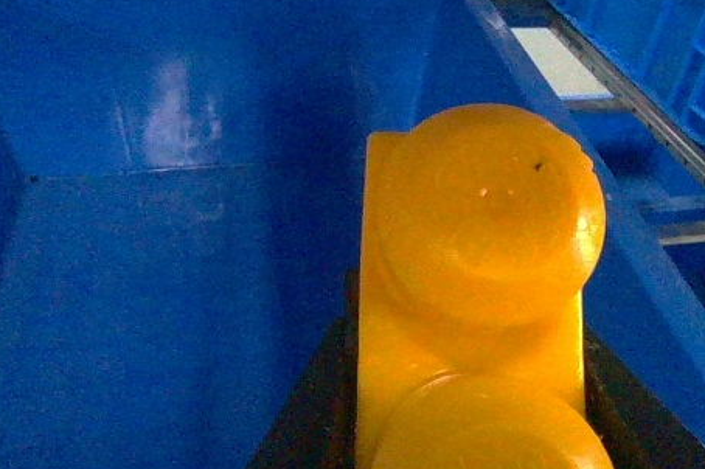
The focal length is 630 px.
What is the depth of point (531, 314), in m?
0.071
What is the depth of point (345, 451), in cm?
7.1
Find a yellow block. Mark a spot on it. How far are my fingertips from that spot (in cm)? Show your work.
Where the fingertips would meet: at (457, 345), depth ≈ 10.0 cm
Yellow block: at (485, 233), depth ≈ 6.8 cm
Forward = object depth - fingertip depth = 6.8 - 10.0 = -3.2 cm
Right of the fingertips ≈ 0.0 cm
Down from the fingertips ≈ -1.9 cm
Straight-line distance = √(forward² + right² + down²) = √((-3.2)² + 0.0² + (-1.9)²) = 3.7 cm
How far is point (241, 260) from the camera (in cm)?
44.7
